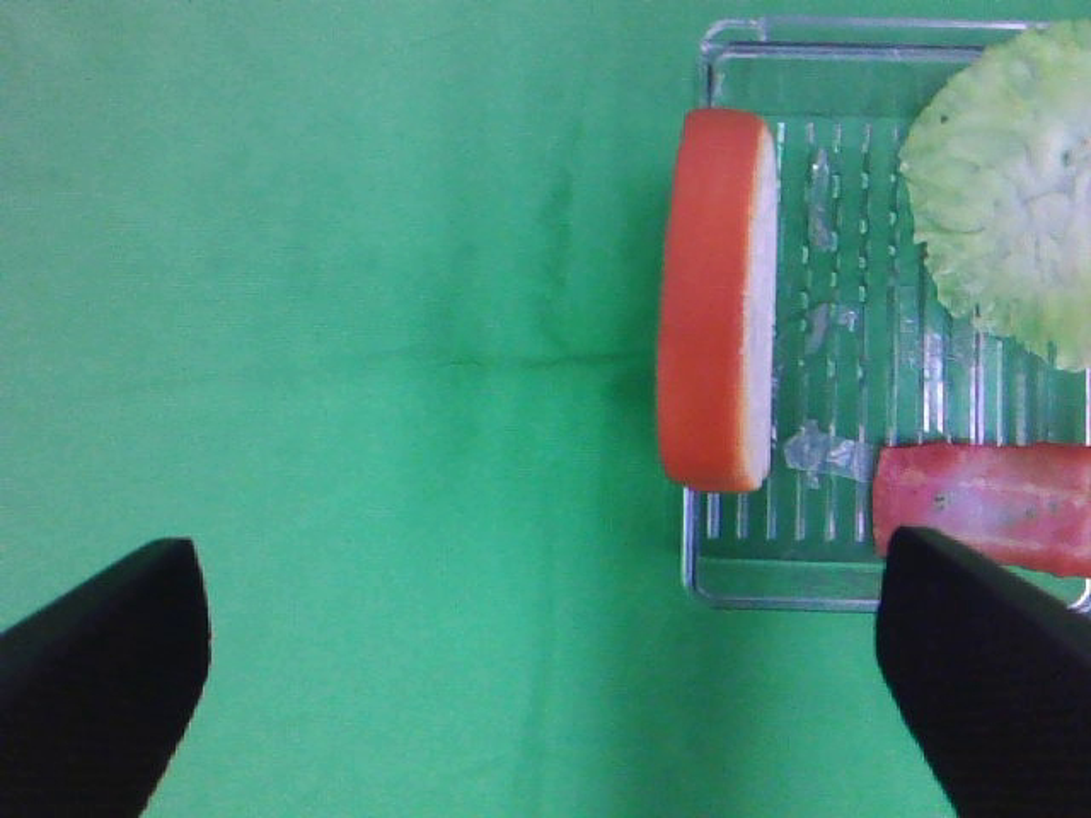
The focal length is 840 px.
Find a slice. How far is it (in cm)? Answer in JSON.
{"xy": [713, 374], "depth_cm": 19.7}
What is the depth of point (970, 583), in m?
0.10
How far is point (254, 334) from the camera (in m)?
0.33
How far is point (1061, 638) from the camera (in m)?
0.09
